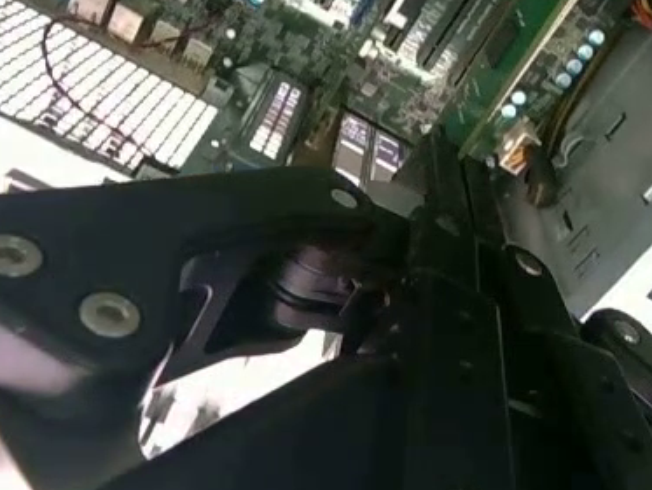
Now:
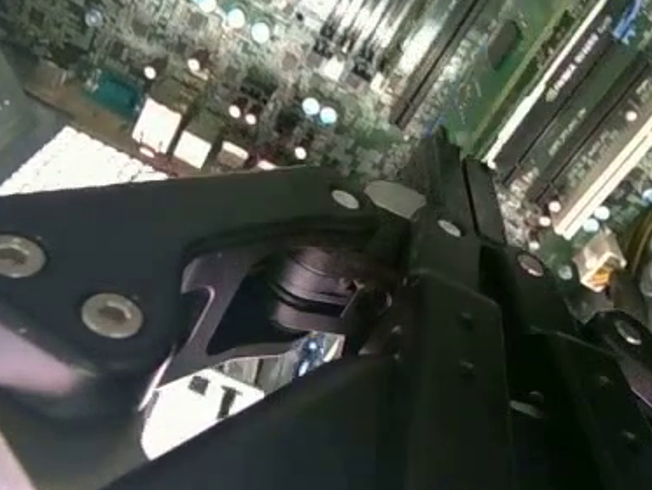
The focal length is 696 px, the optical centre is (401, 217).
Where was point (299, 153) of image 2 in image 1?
[231, 35]
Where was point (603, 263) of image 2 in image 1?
[519, 143]
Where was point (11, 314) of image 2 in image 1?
on the gripper
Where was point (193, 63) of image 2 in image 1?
out of view
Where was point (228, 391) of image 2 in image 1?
hidden
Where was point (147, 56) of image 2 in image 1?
out of view
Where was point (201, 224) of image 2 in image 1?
on the gripper
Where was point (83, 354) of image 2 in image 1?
on the gripper
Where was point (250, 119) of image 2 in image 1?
out of view
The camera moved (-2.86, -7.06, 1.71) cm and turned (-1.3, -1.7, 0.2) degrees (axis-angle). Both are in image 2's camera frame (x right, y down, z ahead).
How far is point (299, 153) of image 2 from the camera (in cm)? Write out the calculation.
Match in image 1: (231, 35)
Lens distortion: small
Without the rotation = (231, 35) rotated by (1.3, 1.7, -0.2) degrees = (251, 20)
Parallax in y = 20 − 153 = -133 px
Pixels from centre = 20 − 217 = -197 px
Depth = (focal length × move down − pixels from centre × move ahead) / parallax = (696 × (-7.06) − (-197) × 1.71) / (-133) = (-4913.76 − (-336.87)) / (-133) = -4576.89 / (-133) = 34.4 cm
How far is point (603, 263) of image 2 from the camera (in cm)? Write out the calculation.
Match in image 1: (519, 143)
Lens distortion: small
Without the rotation = (519, 143) rotated by (1.3, 1.7, -0.2) degrees = (540, 126)
Parallax in y = 126 − 263 = -137 px
Pixels from centre = 126 − 217 = -91 px
Depth = (focal length × move down − pixels from centre × move ahead) / parallax = (696 × (-7.06) − (-91) × 1.71) / (-137) = (-4913.76 − (-155.61)) / (-137) = -4758.15 / (-137) = 34.7 cm
